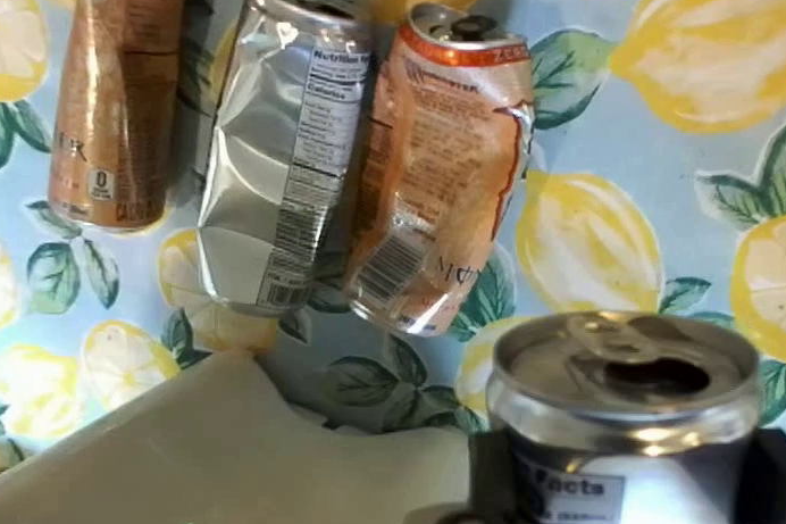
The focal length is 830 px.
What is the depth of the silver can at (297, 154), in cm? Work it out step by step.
Actual size ≈ 6.4 cm
Edge pixels: (213, 134), (348, 166)
Size in pixels = √((348 - 213)² + (166 - 134)²) = 139 px
Depth = focal length · actual size / size in pixels = 830 · 6.4 / 139 = 38.2 cm
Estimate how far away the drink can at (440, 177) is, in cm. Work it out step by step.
Actual size ≈ 14.7 cm
Edge pixels: (409, 333), (473, 14)
Size in pixels = √((473 - 409)² + (333 - 14)²) = 325 px
Depth = focal length · actual size / size in pixels = 830 · 14.7 / 325 = 37.5 cm
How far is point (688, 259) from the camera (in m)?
0.410
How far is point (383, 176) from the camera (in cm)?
41.5
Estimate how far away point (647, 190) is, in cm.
40.1
